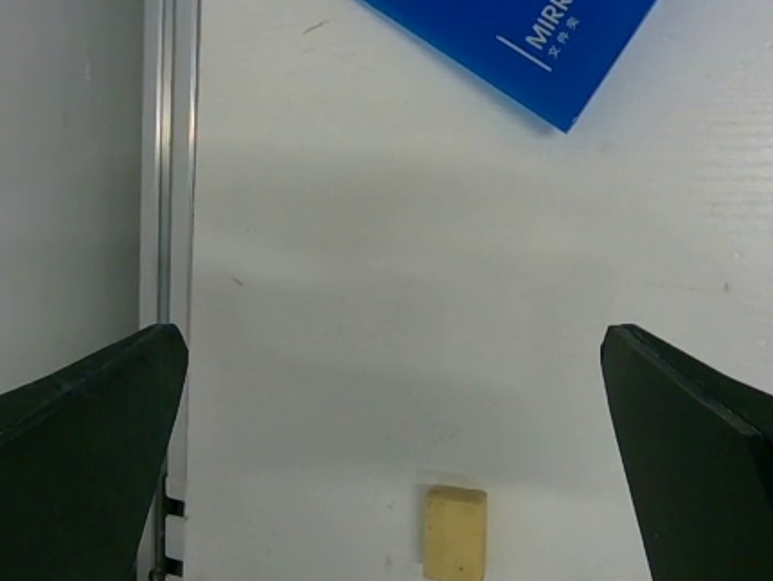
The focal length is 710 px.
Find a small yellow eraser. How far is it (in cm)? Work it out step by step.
Location: (455, 509)
Opposite edges: (424, 535), (485, 537)
Apparent size = √((485 - 424)² + (537 - 535)²) = 61 px
Actual size ≈ 2.2 cm
Distance from the camera = focal length × actual size / apparent size = 710 × 2.2 / 61 = 25.6 cm
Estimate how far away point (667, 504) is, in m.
0.114
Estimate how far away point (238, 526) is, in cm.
29.5
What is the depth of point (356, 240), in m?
0.267
